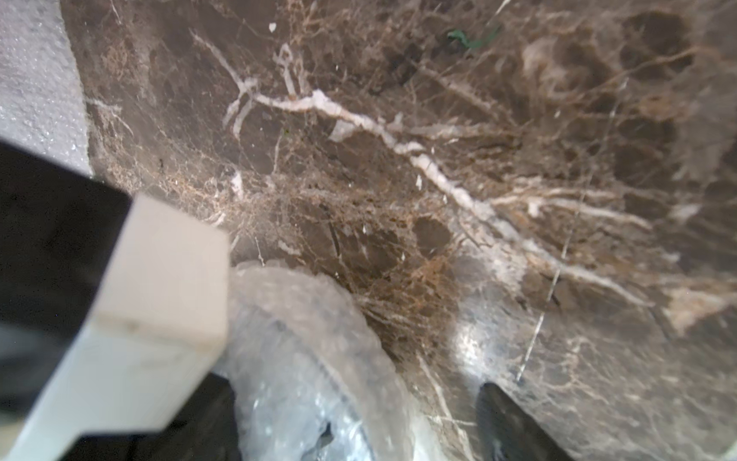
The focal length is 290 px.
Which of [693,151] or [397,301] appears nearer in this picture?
[693,151]

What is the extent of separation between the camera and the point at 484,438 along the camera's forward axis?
0.091 m

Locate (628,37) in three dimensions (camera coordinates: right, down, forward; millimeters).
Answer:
(75, -52, 87)

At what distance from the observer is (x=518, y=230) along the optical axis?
0.365 ft

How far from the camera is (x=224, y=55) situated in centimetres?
14.9

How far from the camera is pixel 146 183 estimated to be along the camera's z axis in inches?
8.08

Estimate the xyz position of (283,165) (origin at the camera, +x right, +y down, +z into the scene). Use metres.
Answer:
(-0.044, -0.031, 0.150)

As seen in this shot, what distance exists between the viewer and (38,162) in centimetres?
4.5

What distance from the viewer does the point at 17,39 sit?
0.232m

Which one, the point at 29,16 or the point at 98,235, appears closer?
the point at 98,235

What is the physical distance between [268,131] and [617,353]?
0.173 meters

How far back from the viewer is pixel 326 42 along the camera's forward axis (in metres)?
0.125

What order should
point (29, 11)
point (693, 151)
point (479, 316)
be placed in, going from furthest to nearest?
point (29, 11), point (479, 316), point (693, 151)

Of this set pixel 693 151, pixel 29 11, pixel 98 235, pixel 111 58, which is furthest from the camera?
pixel 29 11

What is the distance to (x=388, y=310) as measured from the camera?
0.472 feet

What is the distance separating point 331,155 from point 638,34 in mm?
109

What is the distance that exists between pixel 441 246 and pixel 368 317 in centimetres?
5.4

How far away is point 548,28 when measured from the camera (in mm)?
94

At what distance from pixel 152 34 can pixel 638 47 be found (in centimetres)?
22.6

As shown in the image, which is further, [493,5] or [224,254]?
[493,5]

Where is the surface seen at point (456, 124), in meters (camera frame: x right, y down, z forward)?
(0.033, -0.037, 0.111)

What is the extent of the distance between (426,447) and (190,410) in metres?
0.119

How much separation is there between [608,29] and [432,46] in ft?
0.170
